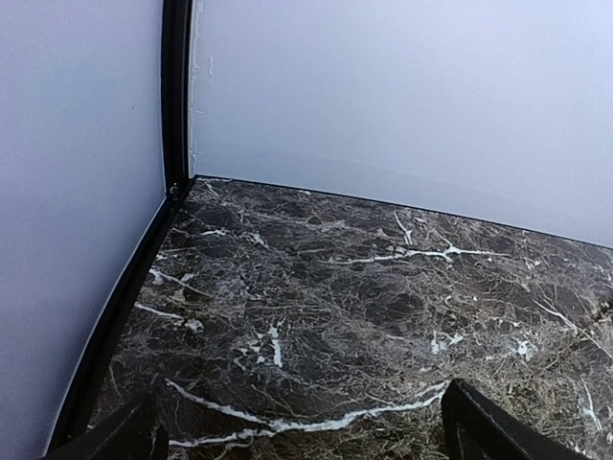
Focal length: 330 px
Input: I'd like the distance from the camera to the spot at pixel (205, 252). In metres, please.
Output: ~0.333 m.
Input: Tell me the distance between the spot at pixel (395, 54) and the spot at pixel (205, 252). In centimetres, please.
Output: ~33.3 cm.
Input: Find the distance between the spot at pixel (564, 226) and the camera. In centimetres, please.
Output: ~50.9 cm.
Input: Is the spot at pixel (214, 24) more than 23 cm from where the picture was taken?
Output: Yes.
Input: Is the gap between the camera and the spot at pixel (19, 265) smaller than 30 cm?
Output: Yes.
